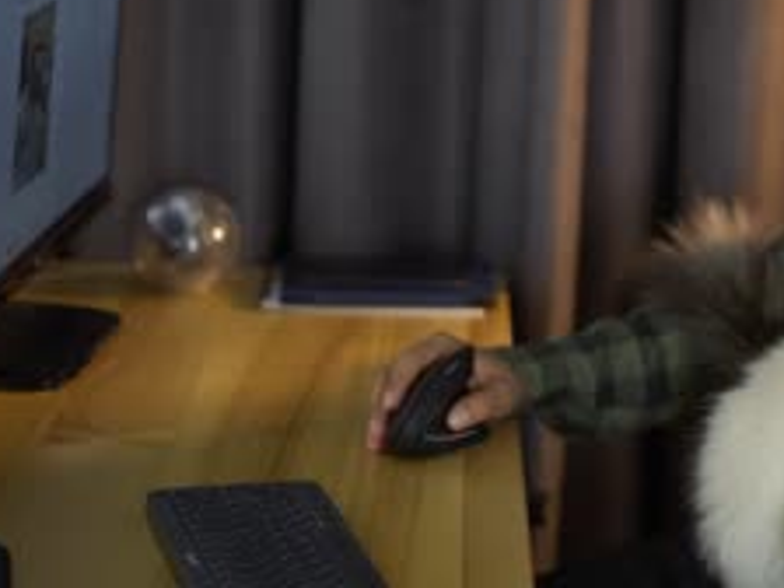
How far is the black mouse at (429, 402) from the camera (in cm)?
174.9
